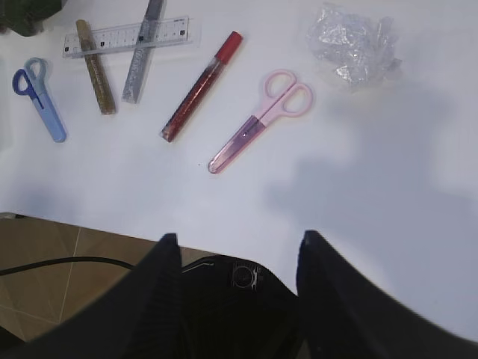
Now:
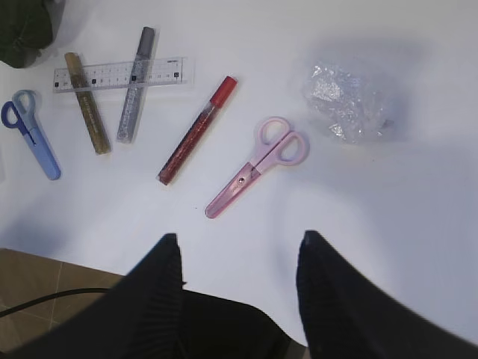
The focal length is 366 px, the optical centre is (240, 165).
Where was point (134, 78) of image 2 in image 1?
[141, 38]
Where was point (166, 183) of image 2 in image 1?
[169, 140]
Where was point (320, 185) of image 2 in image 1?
[326, 134]
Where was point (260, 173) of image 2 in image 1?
[264, 126]
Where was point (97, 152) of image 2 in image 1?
[102, 112]
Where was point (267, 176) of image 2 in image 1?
[271, 128]
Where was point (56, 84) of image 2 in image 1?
[66, 49]
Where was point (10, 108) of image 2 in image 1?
[21, 76]
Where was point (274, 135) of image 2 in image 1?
[279, 88]
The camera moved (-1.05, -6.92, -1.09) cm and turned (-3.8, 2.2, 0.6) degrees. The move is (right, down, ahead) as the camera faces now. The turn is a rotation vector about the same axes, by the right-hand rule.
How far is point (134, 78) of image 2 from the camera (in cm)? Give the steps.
Match in image 1: (141, 38)
Lens distortion: small
Corrected for the turn = (141, 38) rotated by (3.8, -2.2, -0.6) degrees = (121, 10)
Shift in y = 10 - 78 = -68 px
Pixels from centre = 10 - 165 = -155 px
Depth = (focal length × move down - pixels from centre × move ahead) / shift = (366 × (-6.92) - (-155) × (-1.09)) / (-68) = (-2532.72 - 168.95) / (-68) = -2701.67 / (-68) = 39.7 cm
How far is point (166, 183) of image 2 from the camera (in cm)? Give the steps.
Match in image 1: (169, 140)
Lens distortion: small
Corrected for the turn = (169, 140) rotated by (3.8, -2.2, -0.6) degrees = (153, 116)
Shift in y = 116 - 183 = -67 px
Pixels from centre = 116 - 165 = -49 px
Depth = (focal length × move down - pixels from centre × move ahead) / shift = (366 × (-6.92) - (-49) × (-1.09)) / (-67) = (-2532.72 - 53.41) / (-67) = -2586.13 / (-67) = 38.6 cm
